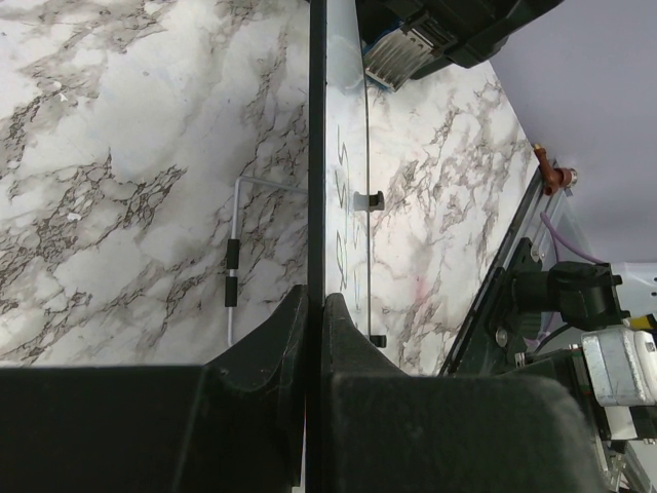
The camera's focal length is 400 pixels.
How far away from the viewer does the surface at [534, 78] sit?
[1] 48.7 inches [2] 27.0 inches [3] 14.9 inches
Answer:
2
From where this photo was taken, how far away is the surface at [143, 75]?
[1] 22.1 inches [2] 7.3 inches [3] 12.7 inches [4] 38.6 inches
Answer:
3
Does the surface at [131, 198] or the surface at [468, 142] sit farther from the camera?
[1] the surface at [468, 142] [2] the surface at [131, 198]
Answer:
1
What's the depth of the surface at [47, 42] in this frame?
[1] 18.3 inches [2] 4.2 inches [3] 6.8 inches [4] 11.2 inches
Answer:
4
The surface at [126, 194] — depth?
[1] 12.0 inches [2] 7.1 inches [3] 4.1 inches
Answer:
1
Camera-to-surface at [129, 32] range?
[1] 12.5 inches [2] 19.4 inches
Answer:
1
